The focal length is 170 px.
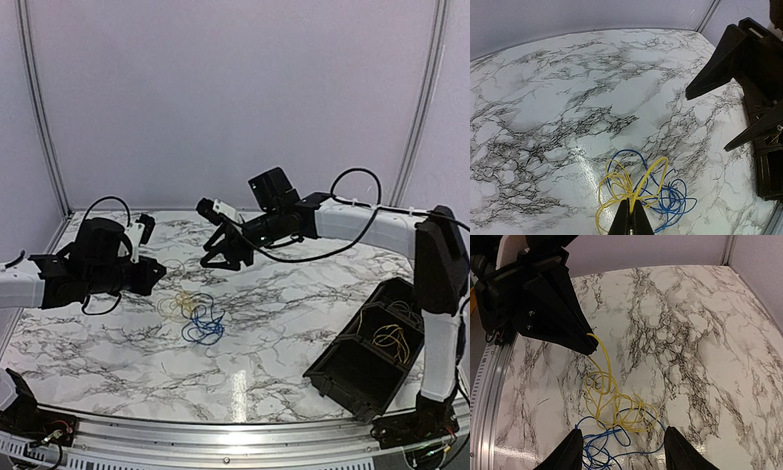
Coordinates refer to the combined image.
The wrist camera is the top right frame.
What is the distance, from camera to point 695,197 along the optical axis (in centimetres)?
26.0

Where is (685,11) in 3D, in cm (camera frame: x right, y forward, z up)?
(23.4, 56.5, 46.3)

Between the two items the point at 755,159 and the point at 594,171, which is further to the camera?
the point at 755,159

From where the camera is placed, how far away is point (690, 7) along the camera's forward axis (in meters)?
0.556

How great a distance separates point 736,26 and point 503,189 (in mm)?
352

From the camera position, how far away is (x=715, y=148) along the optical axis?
0.329m

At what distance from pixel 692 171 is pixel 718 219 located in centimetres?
11.3

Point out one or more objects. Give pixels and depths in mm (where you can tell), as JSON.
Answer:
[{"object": "blue cable", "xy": [673, 201]}, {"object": "bench", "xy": [568, 98], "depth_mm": 302}, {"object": "yellow cable", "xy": [639, 188]}]

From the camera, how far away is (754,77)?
0.418 feet

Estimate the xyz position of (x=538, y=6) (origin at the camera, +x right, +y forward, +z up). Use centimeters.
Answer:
(-23.7, 31.4, 29.7)

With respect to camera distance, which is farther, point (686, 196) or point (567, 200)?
point (686, 196)

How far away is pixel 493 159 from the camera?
0.204m

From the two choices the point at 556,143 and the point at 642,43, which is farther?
the point at 642,43

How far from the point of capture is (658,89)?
1.229 ft

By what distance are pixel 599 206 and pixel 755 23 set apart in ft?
0.961

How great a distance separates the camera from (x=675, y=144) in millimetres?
308

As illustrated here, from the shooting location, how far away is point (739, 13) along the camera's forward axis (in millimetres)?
506

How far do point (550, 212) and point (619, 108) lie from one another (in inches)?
8.70
